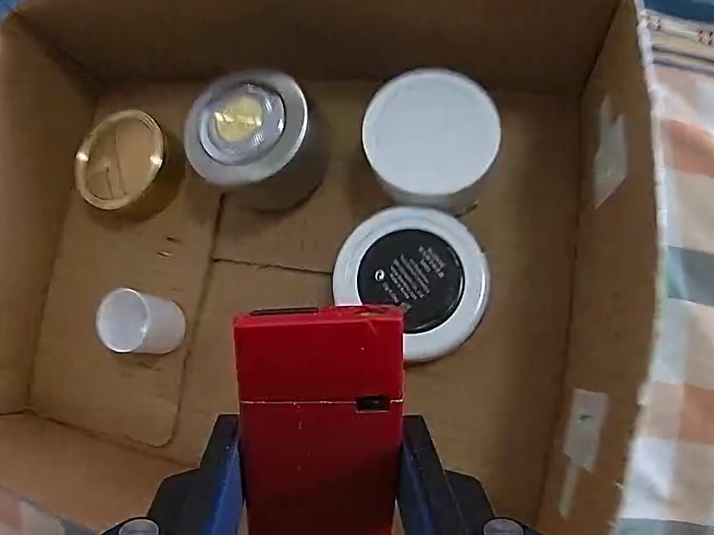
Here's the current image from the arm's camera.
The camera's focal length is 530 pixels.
Give me the width of the small white cup at (135, 321), please. Answer in a sentence.

The span of the small white cup at (135, 321) from edge to edge is 3.1cm.

How distant is the small white cup at (135, 321) from the red rectangular case at (316, 440)? Answer in a sentence.

The vector from the red rectangular case at (316, 440) to the small white cup at (135, 321) has a length of 17.3cm.

Compare the depth of the white-lidded jar at (432, 132) and the gold tin at (117, 161). Which is farther? Answer in a sentence.

Of the white-lidded jar at (432, 132) and the gold tin at (117, 161), the one with the larger depth is the gold tin.

What's the 3D distance the gold tin at (117, 161) to the silver jar at (247, 129)? Answer in a sentence.

Measured point to point, the gold tin at (117, 161) and the silver jar at (247, 129) are 9.4cm apart.

If I'm looking through this camera, how far away is the black-lidded jar at (422, 269)? Answer in a sentence.

The distance from the camera to the black-lidded jar at (422, 269) is 23.6cm.

